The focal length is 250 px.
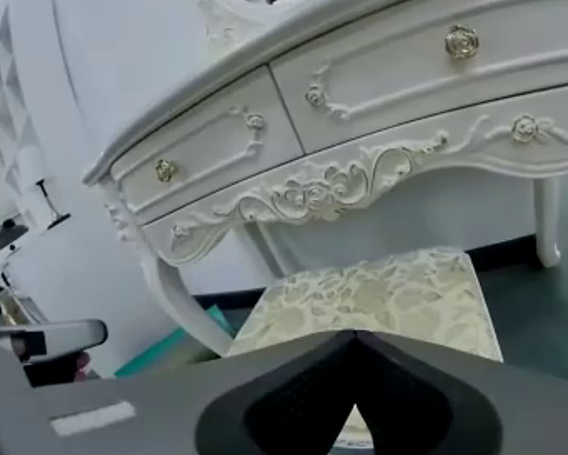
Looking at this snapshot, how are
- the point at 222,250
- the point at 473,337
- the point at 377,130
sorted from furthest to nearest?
1. the point at 222,250
2. the point at 377,130
3. the point at 473,337

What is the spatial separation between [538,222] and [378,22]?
2.250 feet

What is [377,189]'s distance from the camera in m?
0.274

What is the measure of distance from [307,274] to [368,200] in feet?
0.595

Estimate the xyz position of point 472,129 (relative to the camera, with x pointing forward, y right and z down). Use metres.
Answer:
(0.188, 0.180, -0.097)

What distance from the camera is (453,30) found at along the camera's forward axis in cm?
14.7

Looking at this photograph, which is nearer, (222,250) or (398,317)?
(398,317)

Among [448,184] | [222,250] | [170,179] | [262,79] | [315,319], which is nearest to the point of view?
[262,79]

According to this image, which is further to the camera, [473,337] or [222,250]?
[222,250]

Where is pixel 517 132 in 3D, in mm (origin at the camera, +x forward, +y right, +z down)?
(161, 217, -90)

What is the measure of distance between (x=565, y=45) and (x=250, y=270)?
111.4 centimetres

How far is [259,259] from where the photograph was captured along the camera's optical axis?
881mm

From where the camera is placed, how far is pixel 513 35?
0.123 m

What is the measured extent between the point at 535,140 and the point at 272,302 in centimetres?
40.7

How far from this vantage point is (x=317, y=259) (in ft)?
2.990

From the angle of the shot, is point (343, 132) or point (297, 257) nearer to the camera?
point (343, 132)

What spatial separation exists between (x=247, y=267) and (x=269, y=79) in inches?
34.95

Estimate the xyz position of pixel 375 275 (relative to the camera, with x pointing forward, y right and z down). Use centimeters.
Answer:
(32.7, 12.3, 6.8)

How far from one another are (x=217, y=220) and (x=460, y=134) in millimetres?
345

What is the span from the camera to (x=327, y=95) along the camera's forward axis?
0.251 m

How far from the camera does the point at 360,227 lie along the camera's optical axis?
30.30 inches

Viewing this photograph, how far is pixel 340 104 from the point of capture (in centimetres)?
24.9

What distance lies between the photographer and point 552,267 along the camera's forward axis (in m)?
0.489
